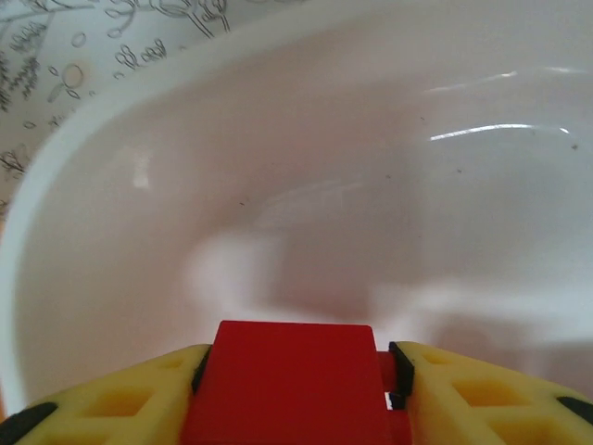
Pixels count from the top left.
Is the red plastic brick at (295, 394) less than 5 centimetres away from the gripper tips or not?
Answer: yes
